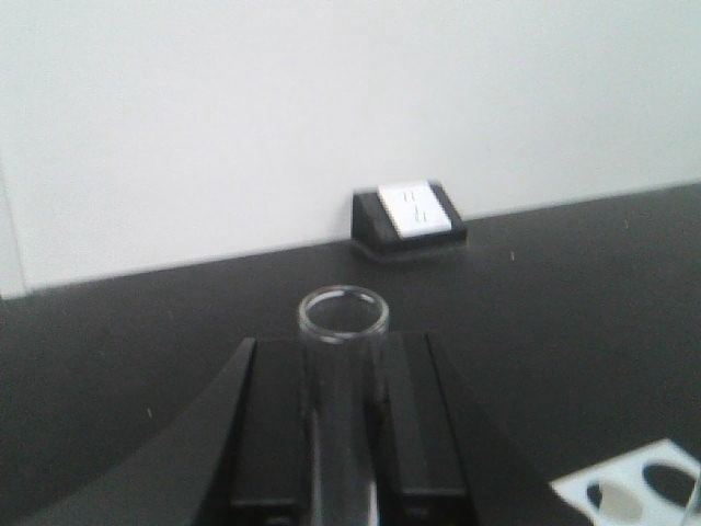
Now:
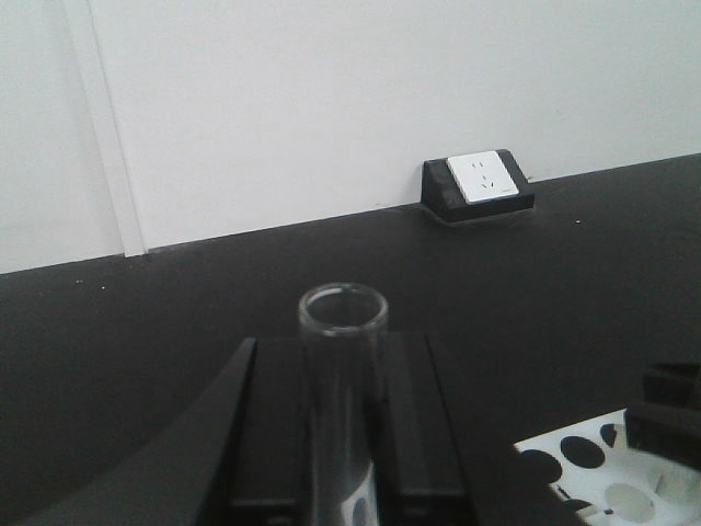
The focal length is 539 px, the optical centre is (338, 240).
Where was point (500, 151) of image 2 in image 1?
[432, 184]
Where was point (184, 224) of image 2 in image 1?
[77, 259]
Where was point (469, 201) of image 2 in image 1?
[402, 235]
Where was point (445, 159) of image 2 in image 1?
[376, 191]
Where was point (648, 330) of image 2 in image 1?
[600, 367]
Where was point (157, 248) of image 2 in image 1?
[42, 288]
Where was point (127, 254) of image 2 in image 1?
[2, 295]
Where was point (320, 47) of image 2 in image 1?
[241, 64]
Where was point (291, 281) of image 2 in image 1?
[204, 322]
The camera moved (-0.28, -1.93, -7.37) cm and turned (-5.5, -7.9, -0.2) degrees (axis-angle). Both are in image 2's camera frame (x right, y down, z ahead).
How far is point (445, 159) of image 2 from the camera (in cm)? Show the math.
Same point in image 1: (376, 191)
Lens distortion: small
Without the rotation = (376, 191) rotated by (5.5, 7.9, 0.2) degrees = (453, 137)
Disparity in y = 137 - 159 = -22 px
Pixels from centre = 137 - 240 = -103 px
Depth = (focal length * move down - pixels from centre * move ahead) / disparity = (539 * (-1.93) - (-103) * (-7.37)) / (-22) = (-1040.27 - 759.11) / (-22) = -1799.38 / (-22) = 81.8 cm
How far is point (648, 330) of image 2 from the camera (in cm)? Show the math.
Same point in image 1: (600, 367)
Lens distortion: small
Without the rotation = (600, 367) rotated by (5.5, 7.9, 0.2) degrees = (693, 322)
Disparity in x = 693 - 648 = 45 px
Pixels from centre = 693 - 338 = 355 px
Depth = (focal length * move right - pixels from centre * move ahead) / disparity = (539 * (-0.28) - 355 * (-7.37)) / 45 = (-150.92 - (-2616.35)) / 45 = 2465.43 / 45 = 54.8 cm
